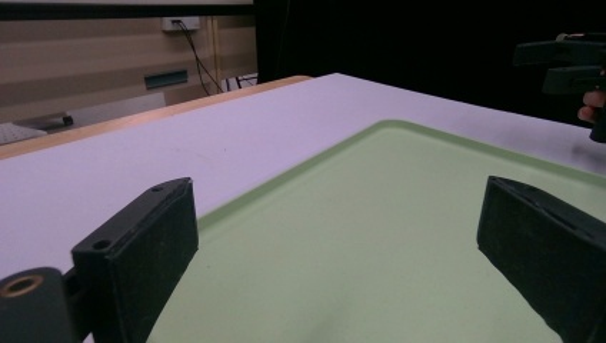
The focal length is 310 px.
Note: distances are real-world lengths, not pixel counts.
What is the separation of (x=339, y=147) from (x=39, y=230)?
270 millimetres

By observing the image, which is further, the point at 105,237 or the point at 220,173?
the point at 220,173

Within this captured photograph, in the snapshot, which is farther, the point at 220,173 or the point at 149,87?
the point at 149,87

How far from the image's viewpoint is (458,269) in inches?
8.07

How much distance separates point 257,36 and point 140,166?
4.222 feet

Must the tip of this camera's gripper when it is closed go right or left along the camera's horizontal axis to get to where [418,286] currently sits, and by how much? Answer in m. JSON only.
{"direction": "right", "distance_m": 0.062}

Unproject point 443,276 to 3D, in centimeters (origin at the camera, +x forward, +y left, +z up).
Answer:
(19.9, -9.2, -6.8)

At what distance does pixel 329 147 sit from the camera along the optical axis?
1.090 feet

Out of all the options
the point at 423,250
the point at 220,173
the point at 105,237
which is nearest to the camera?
the point at 105,237

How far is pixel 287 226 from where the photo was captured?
235 mm

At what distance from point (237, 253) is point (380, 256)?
9.8 cm

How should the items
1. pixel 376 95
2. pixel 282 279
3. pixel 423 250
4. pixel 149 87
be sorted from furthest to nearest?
pixel 149 87
pixel 376 95
pixel 423 250
pixel 282 279

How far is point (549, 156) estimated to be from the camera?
364mm

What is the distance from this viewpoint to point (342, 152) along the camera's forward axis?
0.346 metres

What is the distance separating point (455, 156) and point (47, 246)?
0.384m

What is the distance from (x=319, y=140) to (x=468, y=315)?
0.803ft

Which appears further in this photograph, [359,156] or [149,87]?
[149,87]

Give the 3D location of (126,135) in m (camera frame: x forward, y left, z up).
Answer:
(0.363, 0.207, 0.042)

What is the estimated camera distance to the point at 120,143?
343mm

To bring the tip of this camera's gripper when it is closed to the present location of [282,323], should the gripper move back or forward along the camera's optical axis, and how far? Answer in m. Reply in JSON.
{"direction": "forward", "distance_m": 0.054}

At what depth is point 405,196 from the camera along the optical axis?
0.278 meters

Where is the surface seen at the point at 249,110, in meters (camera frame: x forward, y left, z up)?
(0.456, 0.077, 0.088)

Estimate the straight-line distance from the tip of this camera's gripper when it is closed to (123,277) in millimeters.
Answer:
71

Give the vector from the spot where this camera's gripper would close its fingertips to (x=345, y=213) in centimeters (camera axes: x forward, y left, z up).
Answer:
(13.9, -2.4, -2.8)

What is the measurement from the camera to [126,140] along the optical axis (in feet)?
1.144

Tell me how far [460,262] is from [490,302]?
0.105 ft

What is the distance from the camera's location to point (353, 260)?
0.208 m
